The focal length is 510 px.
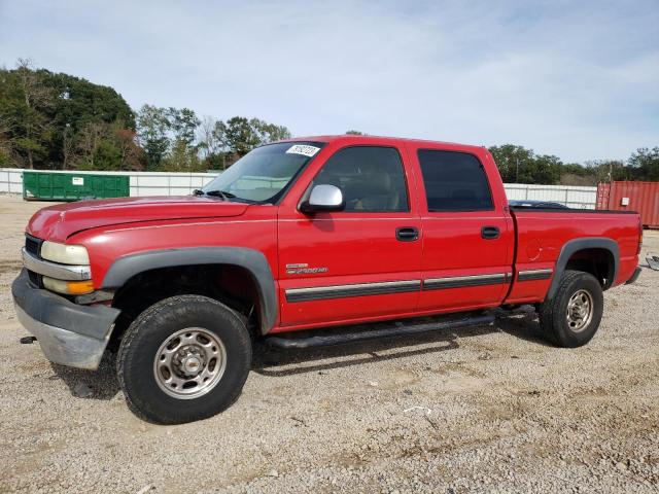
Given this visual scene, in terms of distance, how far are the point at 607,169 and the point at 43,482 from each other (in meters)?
82.1

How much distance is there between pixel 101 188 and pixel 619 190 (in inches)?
1195

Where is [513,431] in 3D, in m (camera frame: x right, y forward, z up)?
(1.19, 3.35, -1.20)

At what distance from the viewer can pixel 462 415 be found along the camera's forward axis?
3.57 meters

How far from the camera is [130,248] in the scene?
9.87 feet

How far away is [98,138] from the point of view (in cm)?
6694

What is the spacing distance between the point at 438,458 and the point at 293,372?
1.53 metres

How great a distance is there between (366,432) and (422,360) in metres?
1.50

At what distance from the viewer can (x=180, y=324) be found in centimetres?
317

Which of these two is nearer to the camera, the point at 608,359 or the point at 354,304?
the point at 354,304

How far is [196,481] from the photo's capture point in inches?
106

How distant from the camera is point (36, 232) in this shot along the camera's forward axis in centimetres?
333

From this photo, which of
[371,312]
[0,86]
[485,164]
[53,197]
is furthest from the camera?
[0,86]

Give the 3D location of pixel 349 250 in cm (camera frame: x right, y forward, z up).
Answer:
(14, 371, -3)

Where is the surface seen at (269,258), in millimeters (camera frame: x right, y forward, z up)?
(-402, 3434, -79)

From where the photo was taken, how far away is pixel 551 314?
196 inches

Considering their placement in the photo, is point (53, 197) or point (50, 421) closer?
point (50, 421)

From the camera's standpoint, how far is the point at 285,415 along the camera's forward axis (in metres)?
3.48

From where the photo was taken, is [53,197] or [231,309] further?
[53,197]

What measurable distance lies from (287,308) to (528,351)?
2755 mm

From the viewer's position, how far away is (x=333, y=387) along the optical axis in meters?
3.96

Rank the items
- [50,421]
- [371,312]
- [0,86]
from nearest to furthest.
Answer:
[50,421]
[371,312]
[0,86]

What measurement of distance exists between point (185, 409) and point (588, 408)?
2.84 meters
